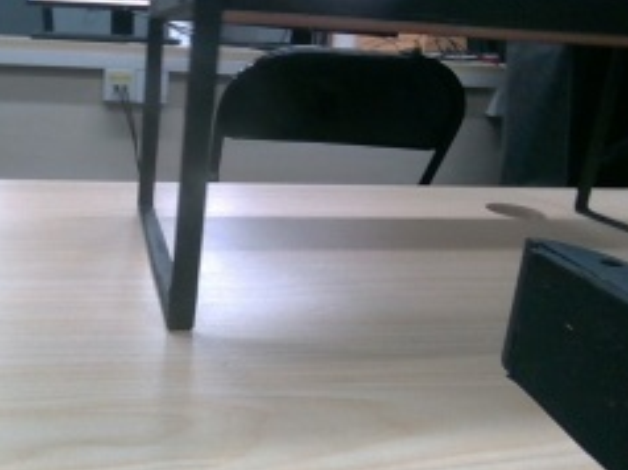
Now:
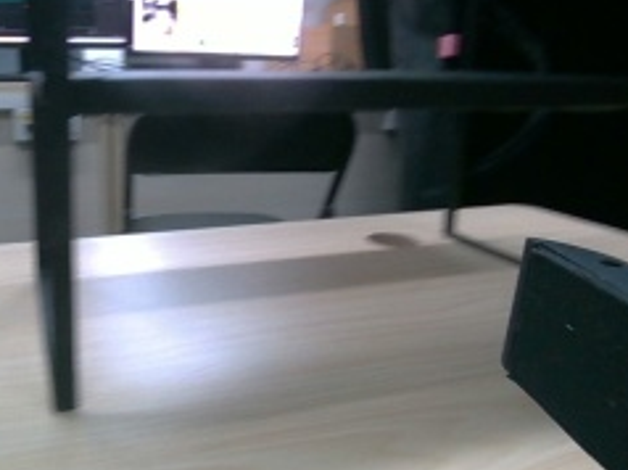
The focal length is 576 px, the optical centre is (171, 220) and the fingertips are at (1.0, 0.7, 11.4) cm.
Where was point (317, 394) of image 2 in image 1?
[444, 344]
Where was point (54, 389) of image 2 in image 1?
[163, 310]
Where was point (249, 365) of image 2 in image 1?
[373, 309]
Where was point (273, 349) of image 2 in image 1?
[397, 298]
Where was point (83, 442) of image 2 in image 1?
[200, 360]
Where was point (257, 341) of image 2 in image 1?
[376, 289]
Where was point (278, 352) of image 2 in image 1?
[403, 301]
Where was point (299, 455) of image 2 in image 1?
[427, 398]
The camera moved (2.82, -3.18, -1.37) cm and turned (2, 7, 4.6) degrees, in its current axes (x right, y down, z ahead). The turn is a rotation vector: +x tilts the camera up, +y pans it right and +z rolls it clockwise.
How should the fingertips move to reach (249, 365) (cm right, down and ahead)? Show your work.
Same point in image 1: (373, 309)
Lens distortion: small
With the camera's turn undone = (373, 309) rotated by (-2, -7, -4.6) degrees = (305, 313)
Disparity in x = 305 - 249 = 56 px
Pixels from centre = 305 - 171 = 134 px
Depth = (focal length * move right - pixels from centre * move ahead) / disparity = (576 * 2.82 - 134 * (-1.37)) / 56 = (1624.32 - (-183.58)) / 56 = 1807.9 / 56 = 32.3 cm
Right of the camera = (x - centre x) * depth / focal length = (249 - 171) * 32.3 / 576 = 4.4 cm
Down from the camera = (y - centre y) * depth / focal length = (365 - 220) * 32.3 / 576 = 8.1 cm
Offset = (right, down, depth) - fingertips = (4.4, 8.1, 32.3) - (1.0, 0.7, 11.4) = (3.4, 7.4, 20.9) cm
Would the fingertips close on that exact spot? no
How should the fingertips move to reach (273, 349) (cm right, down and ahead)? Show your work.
Same point in image 1: (397, 298)
Lens distortion: small
With the camera's turn undone = (397, 298) rotated by (-2, -7, -4.6) degrees = (326, 300)
Disparity in x = 326 - 273 = 53 px
Pixels from centre = 326 - 171 = 155 px
Depth = (focal length * move right - pixels from centre * move ahead) / disparity = (576 * 2.82 - 155 * (-1.37)) / 53 = (1624.32 - (-212.35)) / 53 = 1836.67 / 53 = 34.7 cm
Right of the camera = (x - centre x) * depth / focal length = (273 - 171) * 34.7 / 576 = 6.1 cm
Down from the camera = (y - centre y) * depth / focal length = (349 - 220) * 34.7 / 576 = 7.8 cm
Offset = (right, down, depth) - fingertips = (6.1, 7.8, 34.7) - (1.0, 0.7, 11.4) = (5.1, 7.1, 23.3) cm
Would the fingertips close on that exact spot? no
